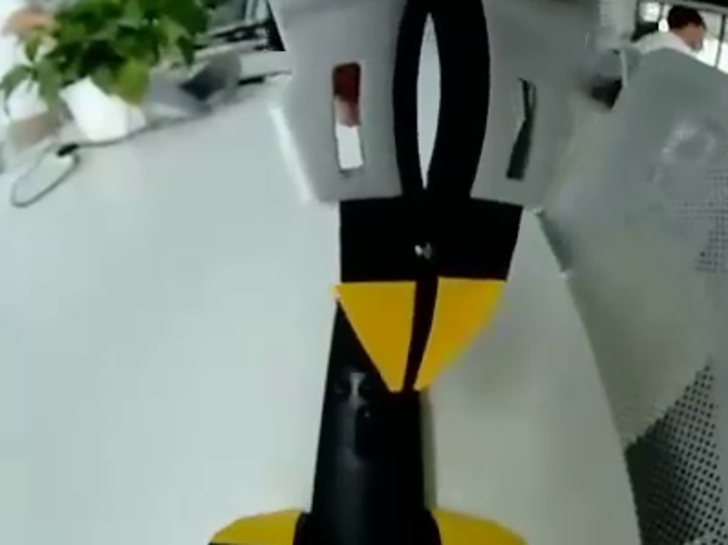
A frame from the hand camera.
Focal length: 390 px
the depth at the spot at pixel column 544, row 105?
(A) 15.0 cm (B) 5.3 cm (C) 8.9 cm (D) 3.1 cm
C
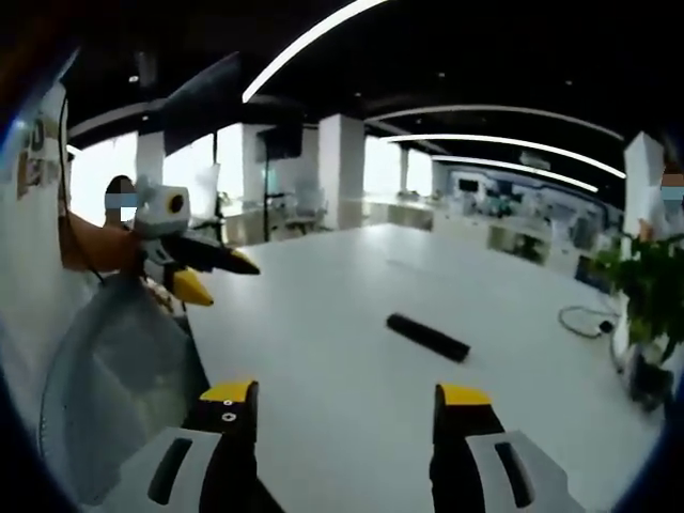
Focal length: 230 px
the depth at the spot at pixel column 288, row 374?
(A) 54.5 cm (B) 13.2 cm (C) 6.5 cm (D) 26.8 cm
D
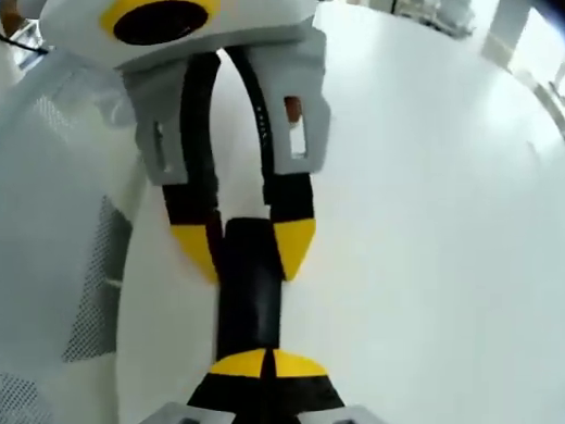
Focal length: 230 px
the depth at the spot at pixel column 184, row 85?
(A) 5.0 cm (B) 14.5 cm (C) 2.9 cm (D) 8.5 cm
D
